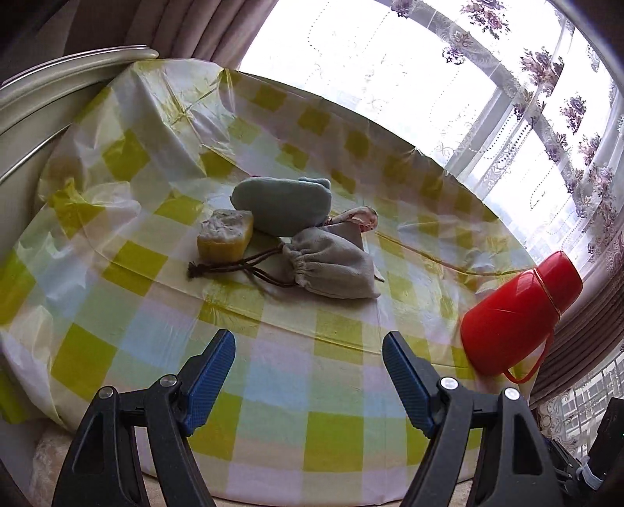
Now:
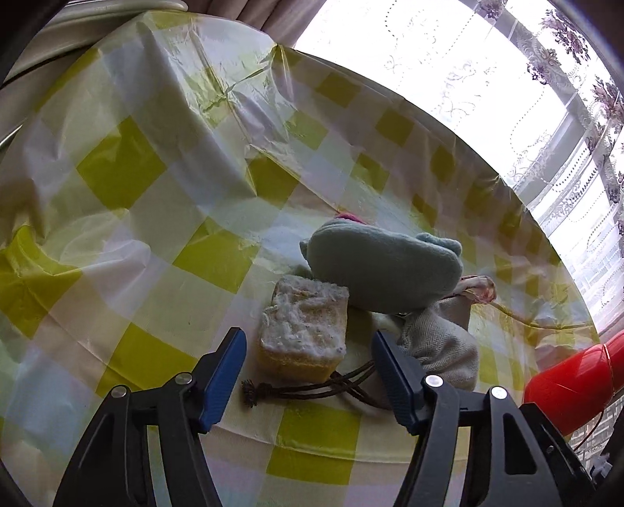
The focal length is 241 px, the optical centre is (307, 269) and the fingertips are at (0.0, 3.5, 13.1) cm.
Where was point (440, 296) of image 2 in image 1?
[320, 215]
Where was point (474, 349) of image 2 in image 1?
[356, 253]
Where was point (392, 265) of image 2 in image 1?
[279, 196]
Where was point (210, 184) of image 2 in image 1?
[176, 168]
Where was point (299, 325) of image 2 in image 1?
[220, 226]
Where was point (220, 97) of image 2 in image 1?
[182, 115]
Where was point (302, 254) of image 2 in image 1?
[232, 203]
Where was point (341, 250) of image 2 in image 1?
[249, 192]
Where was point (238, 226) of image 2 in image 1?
[193, 193]
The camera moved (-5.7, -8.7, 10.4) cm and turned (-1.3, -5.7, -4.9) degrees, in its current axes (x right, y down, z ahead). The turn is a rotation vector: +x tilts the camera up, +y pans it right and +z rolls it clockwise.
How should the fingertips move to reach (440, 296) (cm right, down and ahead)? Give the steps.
Match in image 1: (320, 215)
Lens distortion: too large to triangulate
Depth by eye: about 16.3 cm
Right of the camera: about 10.2 cm
Down from the camera: about 2.1 cm
From the fingertips = (right, down, depth) - fingertips = (10.2, 2.1, 16.3) - (0.0, 3.5, 13.1) = (10.2, -1.4, 3.2) cm
Between the fingers? no
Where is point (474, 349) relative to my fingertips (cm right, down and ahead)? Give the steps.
Match in image 1: (356, 253)
Lens distortion: too large to triangulate
Depth by eye: about 16.1 cm
Right of the camera: about 14.2 cm
Down from the camera: about 6.8 cm
From the fingertips = (right, down, depth) - fingertips = (14.2, 6.8, 16.1) - (0.0, 3.5, 13.1) = (14.2, 3.3, 3.0) cm
Between the fingers? no
